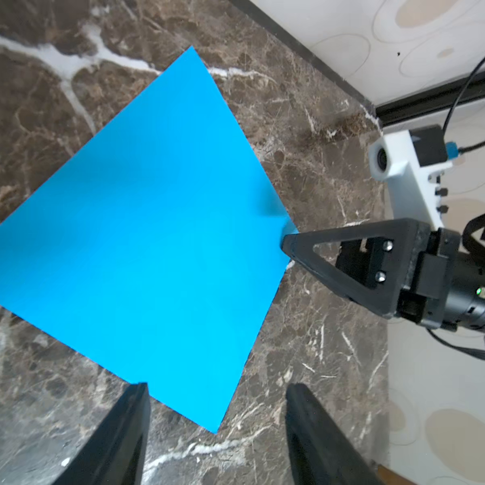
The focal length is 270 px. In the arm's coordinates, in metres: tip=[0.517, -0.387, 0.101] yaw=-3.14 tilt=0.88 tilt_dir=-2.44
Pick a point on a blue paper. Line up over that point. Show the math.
Blue paper: at (137, 258)
Where the gripper would land: (118, 341)
Gap right in the picture ≈ 0.011 m
Gap up in the picture ≈ 0.045 m
Picture right, in the arm's axes = (cos(yaw), sin(yaw)) = (cos(-3.14), sin(-3.14)) = (-1.000, -0.002)
Picture up, in the arm's axes = (-sin(yaw), cos(yaw)) = (0.002, -1.000)
Move = gap right · picture right + gap up · picture up = 0.011 · (-1.000, -0.002) + 0.045 · (0.002, -1.000) = (-0.011, -0.045) m
New position = tip + move = (0.517, -0.387) + (-0.011, -0.045) = (0.506, -0.432) m
Distance to move = √((-0.011)² + (-0.045)²) = 0.046 m
Lined up to begin with (within 0.02 m)? 0.046 ≥ 0.02, so no
